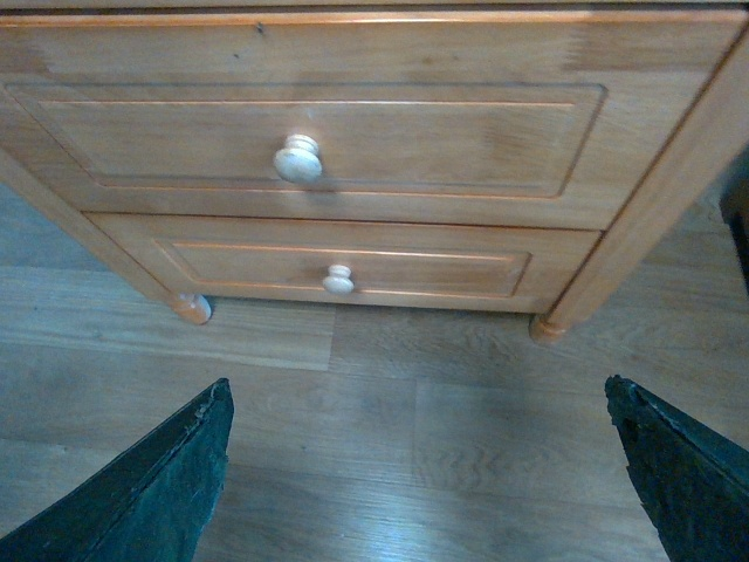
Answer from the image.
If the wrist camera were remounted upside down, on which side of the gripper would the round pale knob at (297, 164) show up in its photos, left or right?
right
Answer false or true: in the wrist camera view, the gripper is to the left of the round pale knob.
false
